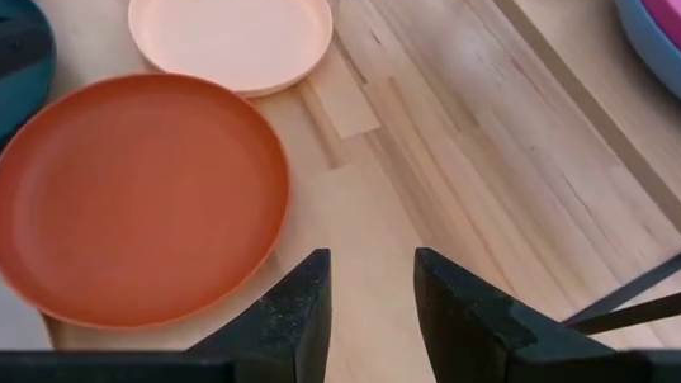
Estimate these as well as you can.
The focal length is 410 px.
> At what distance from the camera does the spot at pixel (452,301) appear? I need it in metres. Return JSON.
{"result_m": 0.080}
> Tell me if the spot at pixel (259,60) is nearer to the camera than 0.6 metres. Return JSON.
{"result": true}
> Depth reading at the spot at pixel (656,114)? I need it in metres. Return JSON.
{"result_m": 0.231}
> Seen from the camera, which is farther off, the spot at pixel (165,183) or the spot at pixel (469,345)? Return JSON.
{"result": "spot at pixel (165,183)"}
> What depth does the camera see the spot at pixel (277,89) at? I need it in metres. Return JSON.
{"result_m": 0.372}
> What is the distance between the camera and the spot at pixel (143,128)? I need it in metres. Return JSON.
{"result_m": 0.329}
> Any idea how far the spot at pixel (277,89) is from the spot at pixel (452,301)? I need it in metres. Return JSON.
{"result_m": 0.322}
